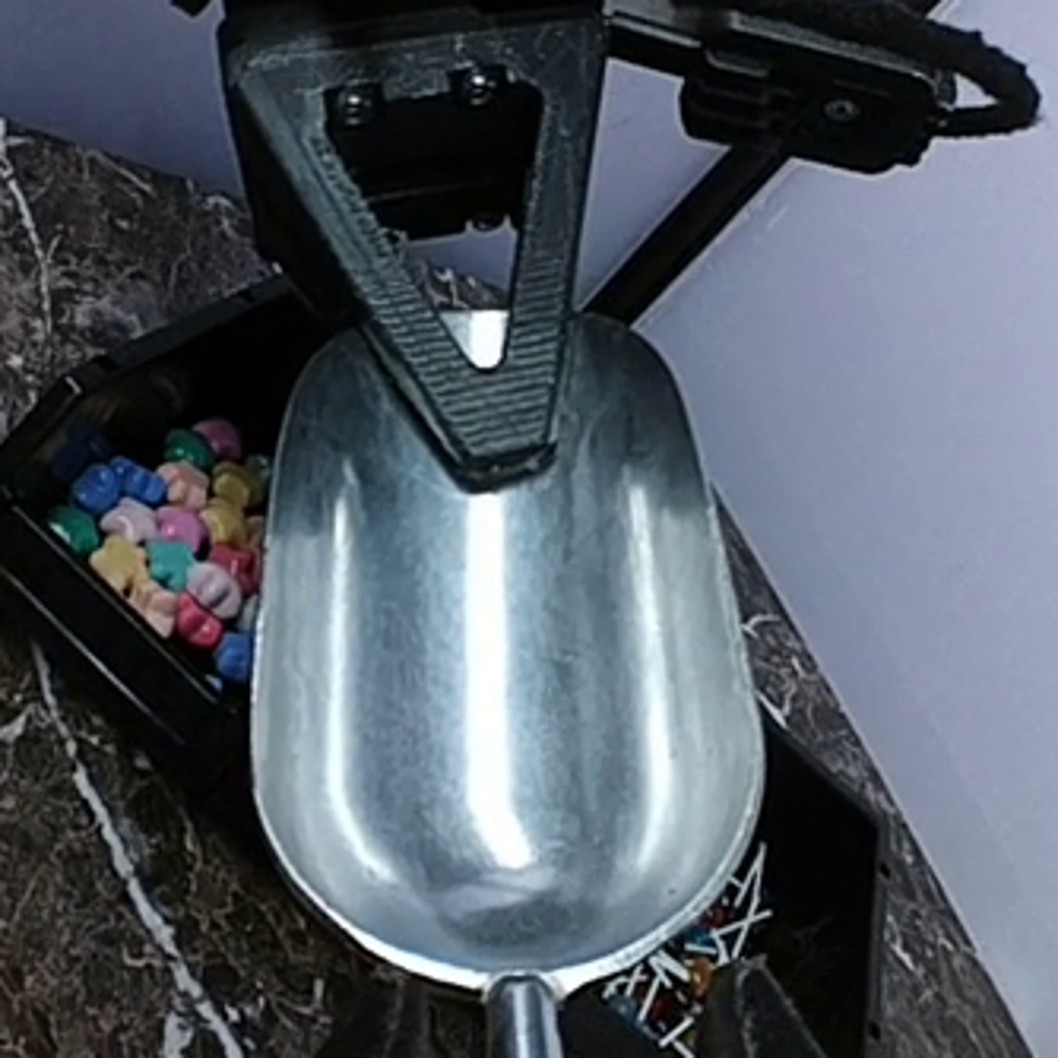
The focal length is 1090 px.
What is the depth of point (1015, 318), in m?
0.683
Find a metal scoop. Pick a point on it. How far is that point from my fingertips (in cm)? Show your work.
Where the fingertips would meet: pixel (566, 1011), depth ~ 9.4 cm
Metal scoop: pixel (511, 730), depth ~ 14.8 cm
Forward = object depth - fingertip depth = 14.8 - 9.4 = 5.4 cm
Right of the fingertips ~ -0.7 cm
Down from the fingertips ~ -1.4 cm
Total distance = sqrt(forward**2 + right**2 + down**2) = sqrt(5.4**2 + (-0.7)**2 + (-1.4)**2) = 5.6 cm
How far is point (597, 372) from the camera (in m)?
0.173
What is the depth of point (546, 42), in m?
0.179
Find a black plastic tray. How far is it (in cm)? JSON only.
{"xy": [841, 869], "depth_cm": 44.2}
